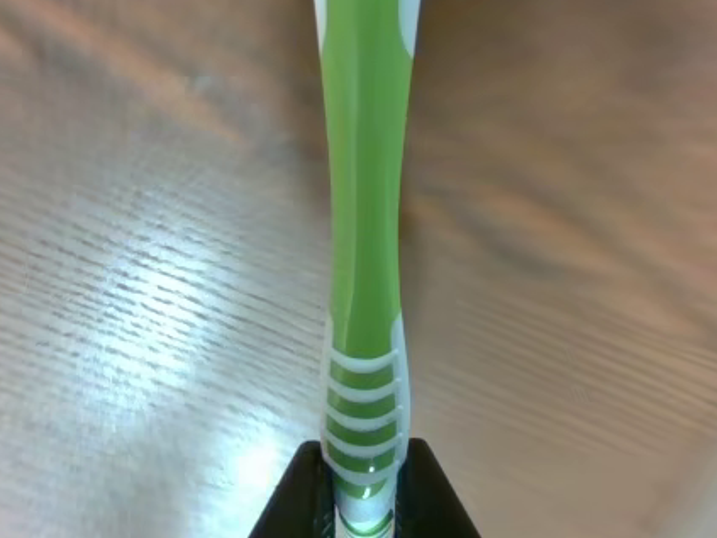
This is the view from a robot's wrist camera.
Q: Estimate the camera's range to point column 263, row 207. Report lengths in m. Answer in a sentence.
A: That's 0.160 m.
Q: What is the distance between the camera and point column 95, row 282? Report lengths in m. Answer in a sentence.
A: The depth is 0.162 m.
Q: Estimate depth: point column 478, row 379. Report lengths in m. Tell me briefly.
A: Somewhere near 0.185 m.
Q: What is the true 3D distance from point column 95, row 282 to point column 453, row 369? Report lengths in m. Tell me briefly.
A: Roughly 0.115 m.
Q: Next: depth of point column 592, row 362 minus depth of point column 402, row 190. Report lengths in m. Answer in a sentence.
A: Point column 592, row 362 is 0.025 m farther back.
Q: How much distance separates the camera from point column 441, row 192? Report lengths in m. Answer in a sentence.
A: Point column 441, row 192 sits about 0.164 m away.
